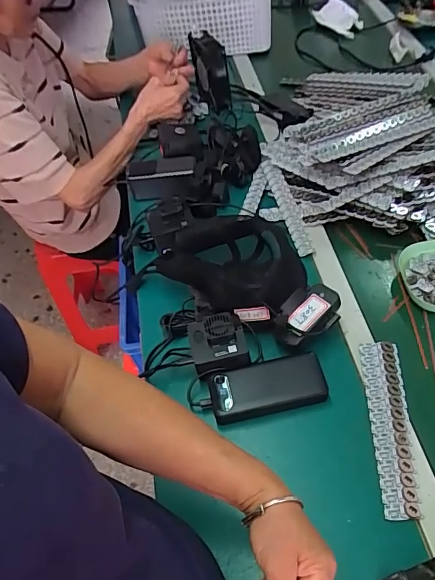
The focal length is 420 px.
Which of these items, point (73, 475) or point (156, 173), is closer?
point (73, 475)

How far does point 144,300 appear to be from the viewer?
2.440ft

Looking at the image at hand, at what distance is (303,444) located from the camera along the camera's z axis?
0.494 m

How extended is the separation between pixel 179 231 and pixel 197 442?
0.455 meters

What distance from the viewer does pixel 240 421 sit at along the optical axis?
53.6 cm

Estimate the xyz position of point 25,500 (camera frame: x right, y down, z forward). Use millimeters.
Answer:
(-89, 99, 188)

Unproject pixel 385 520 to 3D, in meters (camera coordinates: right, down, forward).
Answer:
(0.194, 0.268, 0.418)

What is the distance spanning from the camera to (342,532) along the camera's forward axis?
1.386 ft

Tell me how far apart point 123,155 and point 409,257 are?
0.606 metres

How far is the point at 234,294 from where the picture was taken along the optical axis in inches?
23.25

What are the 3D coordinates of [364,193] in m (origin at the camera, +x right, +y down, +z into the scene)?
(0.253, -0.152, 0.740)

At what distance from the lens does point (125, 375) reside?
0.364 m

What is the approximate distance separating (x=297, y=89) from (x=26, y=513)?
1059 mm

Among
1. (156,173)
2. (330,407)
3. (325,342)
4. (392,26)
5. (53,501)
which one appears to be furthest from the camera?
(392,26)

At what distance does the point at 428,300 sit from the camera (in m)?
0.625

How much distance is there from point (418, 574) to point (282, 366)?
0.304 m

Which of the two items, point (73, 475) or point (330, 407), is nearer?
point (73, 475)

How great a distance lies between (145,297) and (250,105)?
50.4cm

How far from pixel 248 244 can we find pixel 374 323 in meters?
0.232

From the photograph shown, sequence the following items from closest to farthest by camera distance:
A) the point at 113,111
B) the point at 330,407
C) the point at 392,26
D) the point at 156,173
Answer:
the point at 330,407
the point at 156,173
the point at 392,26
the point at 113,111

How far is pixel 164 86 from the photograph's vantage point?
948mm

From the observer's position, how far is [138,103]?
91.7cm

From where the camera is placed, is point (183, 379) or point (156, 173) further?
point (156, 173)
